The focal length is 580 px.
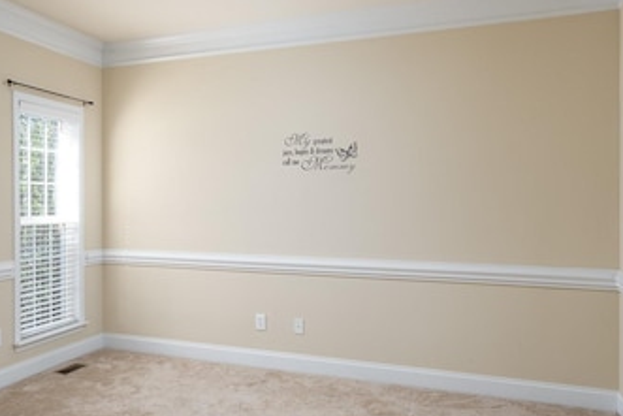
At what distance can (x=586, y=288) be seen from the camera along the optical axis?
421cm

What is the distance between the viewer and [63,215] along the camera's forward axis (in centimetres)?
471

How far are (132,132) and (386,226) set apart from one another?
240 centimetres

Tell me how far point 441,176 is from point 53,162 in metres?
3.09

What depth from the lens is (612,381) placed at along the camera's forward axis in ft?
13.7

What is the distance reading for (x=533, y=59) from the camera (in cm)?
427

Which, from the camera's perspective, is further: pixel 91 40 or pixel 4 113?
pixel 91 40

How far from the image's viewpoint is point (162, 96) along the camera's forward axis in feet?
16.5

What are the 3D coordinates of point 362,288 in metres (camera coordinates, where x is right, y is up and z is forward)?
(0.36, -0.62, 4.61)

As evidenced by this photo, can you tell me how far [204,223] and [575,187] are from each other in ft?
9.13

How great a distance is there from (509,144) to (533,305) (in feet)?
3.71

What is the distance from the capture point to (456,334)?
442cm

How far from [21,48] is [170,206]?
1.78 meters

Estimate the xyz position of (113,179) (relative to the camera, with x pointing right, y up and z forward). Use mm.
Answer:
(-1845, 263, 5171)

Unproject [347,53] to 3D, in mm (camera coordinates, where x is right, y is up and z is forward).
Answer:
(252, 1205, 4612)

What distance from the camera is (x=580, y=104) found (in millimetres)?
4194

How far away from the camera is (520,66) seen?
14.1 ft

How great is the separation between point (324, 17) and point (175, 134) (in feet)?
5.21

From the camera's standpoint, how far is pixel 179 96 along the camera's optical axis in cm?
498

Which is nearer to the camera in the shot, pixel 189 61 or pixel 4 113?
pixel 4 113
